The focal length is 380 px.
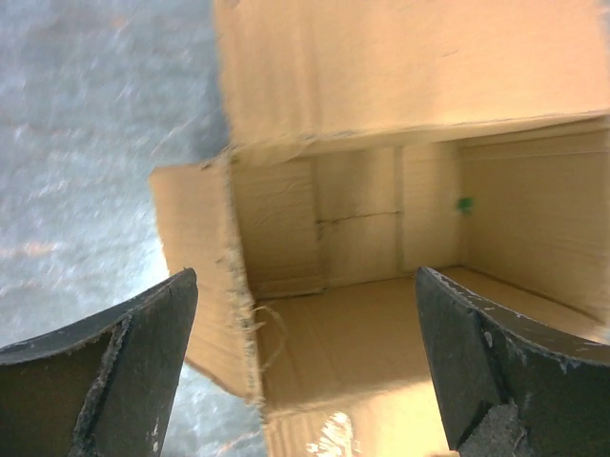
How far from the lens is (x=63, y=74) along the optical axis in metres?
0.31

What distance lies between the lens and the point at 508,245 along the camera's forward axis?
346 millimetres

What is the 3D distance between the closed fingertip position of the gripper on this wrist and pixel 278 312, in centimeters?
20.2

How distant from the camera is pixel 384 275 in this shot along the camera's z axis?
1.342ft

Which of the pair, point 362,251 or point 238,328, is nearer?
point 238,328

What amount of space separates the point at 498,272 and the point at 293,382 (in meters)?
0.24

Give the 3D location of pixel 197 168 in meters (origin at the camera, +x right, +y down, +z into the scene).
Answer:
(-0.060, -0.032, 0.198)

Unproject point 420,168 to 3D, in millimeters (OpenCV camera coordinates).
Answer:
(118, -65, 400)

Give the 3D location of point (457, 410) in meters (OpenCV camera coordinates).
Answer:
(0.042, 0.053, 0.107)

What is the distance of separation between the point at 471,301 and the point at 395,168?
302mm

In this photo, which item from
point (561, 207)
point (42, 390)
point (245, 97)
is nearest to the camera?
point (42, 390)

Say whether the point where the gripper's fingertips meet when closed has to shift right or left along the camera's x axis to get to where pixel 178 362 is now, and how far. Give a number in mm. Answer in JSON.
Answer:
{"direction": "left", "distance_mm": 43}

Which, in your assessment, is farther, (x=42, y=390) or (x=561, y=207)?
(x=561, y=207)

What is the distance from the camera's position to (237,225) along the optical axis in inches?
14.30

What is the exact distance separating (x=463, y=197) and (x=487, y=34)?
22.9 cm

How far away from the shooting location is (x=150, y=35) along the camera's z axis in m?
0.32

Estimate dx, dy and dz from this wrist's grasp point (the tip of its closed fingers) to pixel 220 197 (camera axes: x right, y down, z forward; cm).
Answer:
(-4.4, -3.6, 4.3)

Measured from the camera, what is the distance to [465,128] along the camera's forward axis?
0.723ft

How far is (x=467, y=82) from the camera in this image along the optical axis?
0.21 m

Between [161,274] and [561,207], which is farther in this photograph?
[161,274]

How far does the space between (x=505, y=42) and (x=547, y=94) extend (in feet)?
0.14

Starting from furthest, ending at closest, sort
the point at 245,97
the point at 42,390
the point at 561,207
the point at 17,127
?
the point at 17,127, the point at 561,207, the point at 245,97, the point at 42,390

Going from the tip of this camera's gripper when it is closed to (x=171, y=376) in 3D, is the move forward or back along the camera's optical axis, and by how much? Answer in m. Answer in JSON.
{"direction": "back", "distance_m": 0.030}

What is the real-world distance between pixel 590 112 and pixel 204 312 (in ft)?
0.87

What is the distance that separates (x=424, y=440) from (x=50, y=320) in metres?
0.33

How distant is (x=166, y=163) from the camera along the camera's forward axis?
1.116ft

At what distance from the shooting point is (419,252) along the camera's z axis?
1.361 feet
